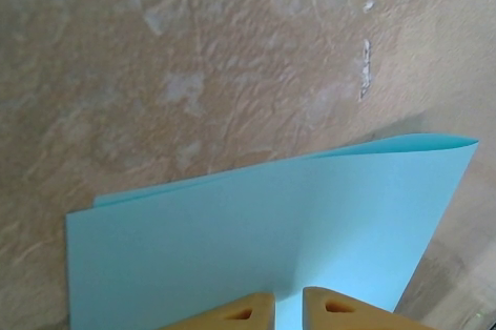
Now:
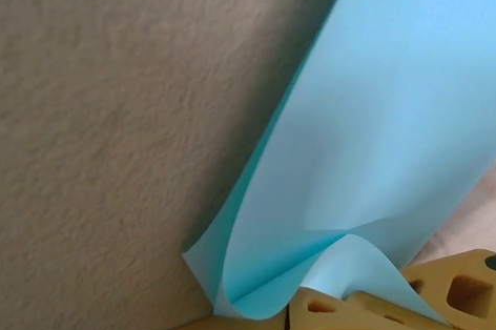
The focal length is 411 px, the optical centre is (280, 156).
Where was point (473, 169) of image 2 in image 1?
hidden
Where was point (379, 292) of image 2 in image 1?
out of view
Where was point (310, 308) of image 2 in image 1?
on the gripper
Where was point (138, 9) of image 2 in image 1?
out of view
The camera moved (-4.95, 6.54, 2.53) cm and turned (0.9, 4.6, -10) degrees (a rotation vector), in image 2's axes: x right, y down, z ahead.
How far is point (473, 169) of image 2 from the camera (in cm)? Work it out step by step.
Match in image 1: hidden, so can't triangulate
Estimated depth ≈ 12.8 cm
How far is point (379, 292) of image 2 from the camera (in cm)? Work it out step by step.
Match in image 1: out of view, so can't triangulate
Estimated depth ≈ 10.9 cm
